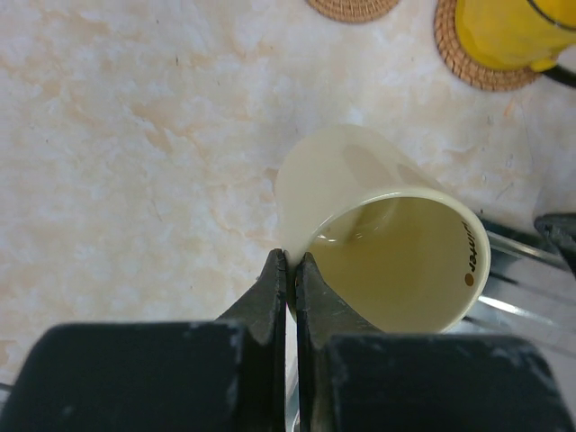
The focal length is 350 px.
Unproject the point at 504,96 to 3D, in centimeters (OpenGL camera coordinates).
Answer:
(17.6, 10.0, -28.9)

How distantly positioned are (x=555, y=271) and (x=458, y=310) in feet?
0.728

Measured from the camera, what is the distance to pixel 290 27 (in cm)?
28.4

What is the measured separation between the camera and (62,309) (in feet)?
1.012

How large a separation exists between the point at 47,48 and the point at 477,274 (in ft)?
1.155

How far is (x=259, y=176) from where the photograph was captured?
0.297m

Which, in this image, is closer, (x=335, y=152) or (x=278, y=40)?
(x=335, y=152)

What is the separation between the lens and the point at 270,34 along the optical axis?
28.5cm

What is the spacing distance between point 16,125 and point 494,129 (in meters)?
0.402

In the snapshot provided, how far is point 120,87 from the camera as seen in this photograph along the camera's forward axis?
28.9cm

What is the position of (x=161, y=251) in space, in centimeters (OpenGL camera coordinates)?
(-11.3, -3.0, -30.3)

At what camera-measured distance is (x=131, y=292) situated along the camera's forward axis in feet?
1.006

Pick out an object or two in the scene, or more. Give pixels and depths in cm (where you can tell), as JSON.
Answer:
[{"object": "cream cup", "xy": [387, 244], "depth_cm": 19.9}, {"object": "empty coaster", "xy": [353, 8]}]

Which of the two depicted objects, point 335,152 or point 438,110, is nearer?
point 335,152

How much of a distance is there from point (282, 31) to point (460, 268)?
0.764 ft

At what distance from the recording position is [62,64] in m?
0.288

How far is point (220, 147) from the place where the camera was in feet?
0.965
